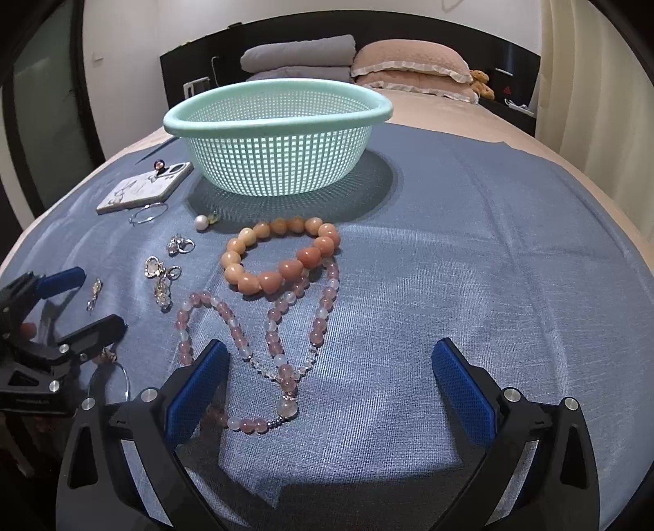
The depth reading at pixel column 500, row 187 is 21.4 cm.
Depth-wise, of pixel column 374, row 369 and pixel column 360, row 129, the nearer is pixel column 374, row 369.
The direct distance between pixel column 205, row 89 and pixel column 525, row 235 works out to 197.4 cm.
